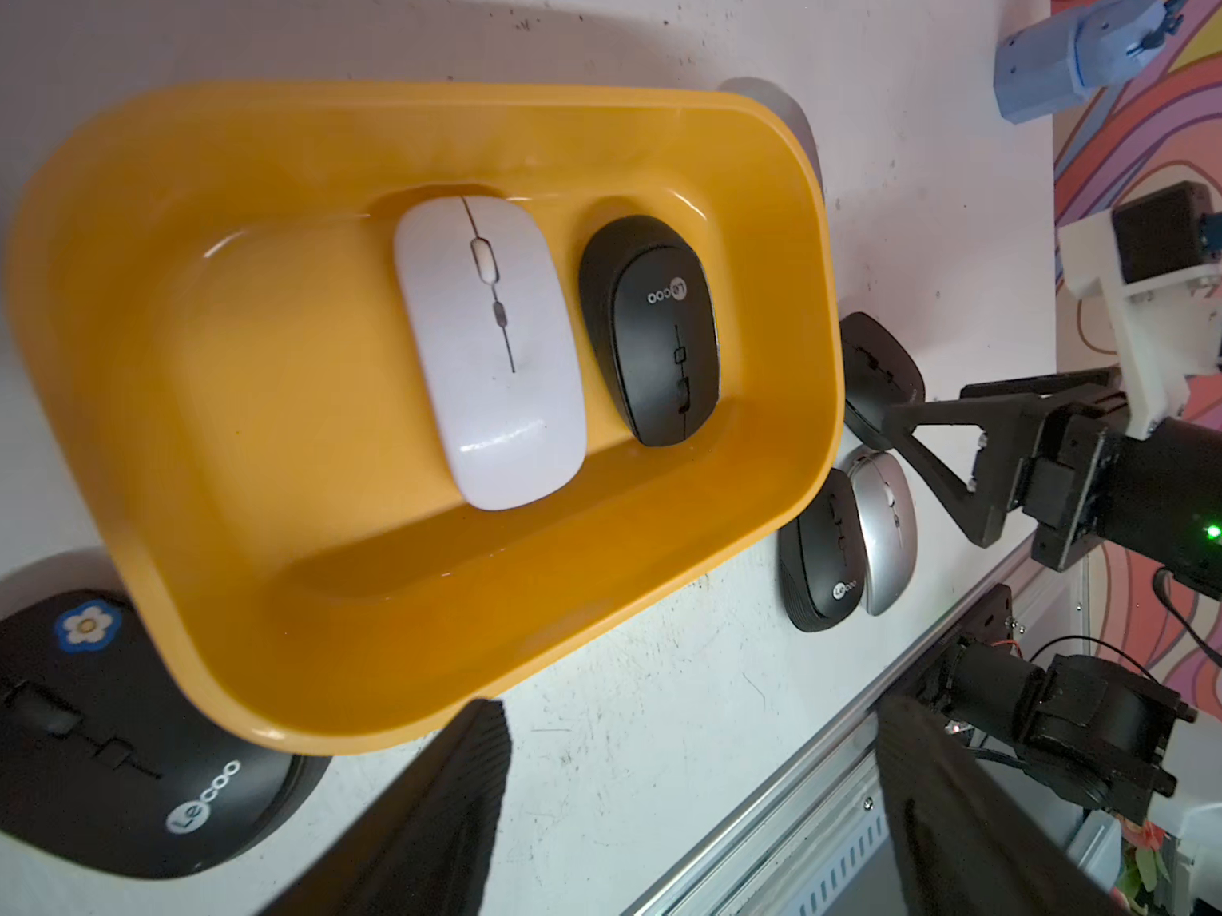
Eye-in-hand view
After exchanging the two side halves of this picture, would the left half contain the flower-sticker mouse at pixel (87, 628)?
no
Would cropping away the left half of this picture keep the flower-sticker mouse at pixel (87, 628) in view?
no
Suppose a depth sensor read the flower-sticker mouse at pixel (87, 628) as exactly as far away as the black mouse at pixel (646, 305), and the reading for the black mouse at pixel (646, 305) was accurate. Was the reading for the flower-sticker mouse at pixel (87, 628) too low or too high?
too high
